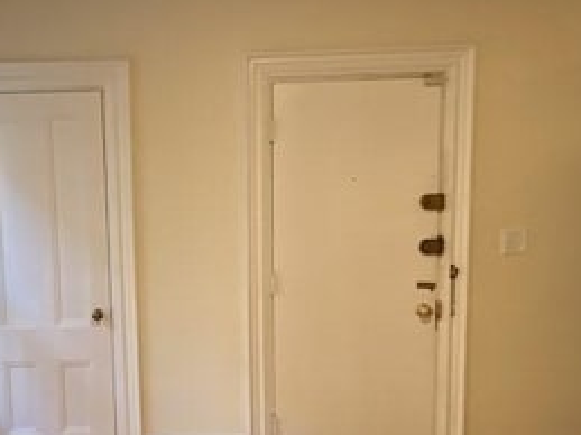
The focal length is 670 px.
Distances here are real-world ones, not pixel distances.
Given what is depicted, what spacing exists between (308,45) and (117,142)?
0.97m

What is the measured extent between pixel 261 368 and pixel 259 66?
1.41m

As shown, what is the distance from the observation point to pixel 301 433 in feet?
10.7

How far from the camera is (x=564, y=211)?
3460 millimetres

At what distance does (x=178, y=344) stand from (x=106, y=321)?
1.20 ft

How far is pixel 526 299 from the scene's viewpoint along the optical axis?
344 centimetres

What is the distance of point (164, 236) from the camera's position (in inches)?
123

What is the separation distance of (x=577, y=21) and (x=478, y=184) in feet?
2.70

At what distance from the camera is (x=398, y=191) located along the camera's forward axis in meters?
3.30

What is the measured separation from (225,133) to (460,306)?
53.7 inches

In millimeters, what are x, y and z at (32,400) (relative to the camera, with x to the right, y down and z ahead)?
(-1253, 890, 3021)

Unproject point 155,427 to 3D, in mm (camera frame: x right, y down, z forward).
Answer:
(-659, 1029, 3142)

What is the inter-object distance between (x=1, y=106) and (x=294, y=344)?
1.79 metres

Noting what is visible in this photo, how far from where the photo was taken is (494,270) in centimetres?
340

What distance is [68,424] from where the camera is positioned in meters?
3.06

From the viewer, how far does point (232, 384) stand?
3.21 meters

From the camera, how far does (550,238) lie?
3.45 metres

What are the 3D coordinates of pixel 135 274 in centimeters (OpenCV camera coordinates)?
(-74, 27, 309)
